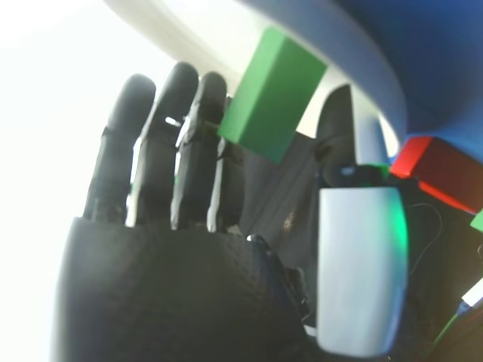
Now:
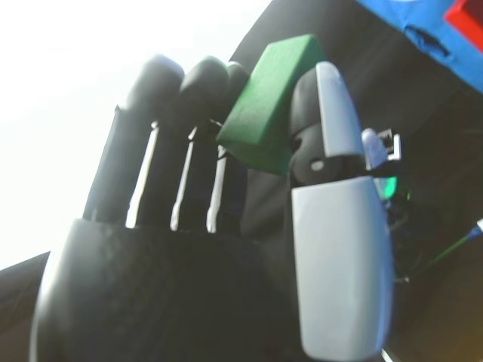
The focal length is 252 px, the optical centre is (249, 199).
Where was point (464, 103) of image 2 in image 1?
[414, 187]
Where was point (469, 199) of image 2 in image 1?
[450, 278]
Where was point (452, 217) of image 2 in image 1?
[440, 300]
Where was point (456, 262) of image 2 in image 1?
[460, 349]
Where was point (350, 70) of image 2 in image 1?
[304, 171]
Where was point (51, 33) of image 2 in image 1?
out of view
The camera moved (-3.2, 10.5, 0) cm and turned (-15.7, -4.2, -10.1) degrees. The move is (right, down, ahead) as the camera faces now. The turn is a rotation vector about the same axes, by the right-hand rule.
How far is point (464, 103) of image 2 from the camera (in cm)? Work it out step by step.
Match in image 1: (414, 187)
Lens distortion: too large to triangulate
Depth ≈ 55.2 cm
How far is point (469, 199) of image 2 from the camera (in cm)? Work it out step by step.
Match in image 1: (450, 278)
Lens distortion: too large to triangulate
Depth ≈ 54.6 cm
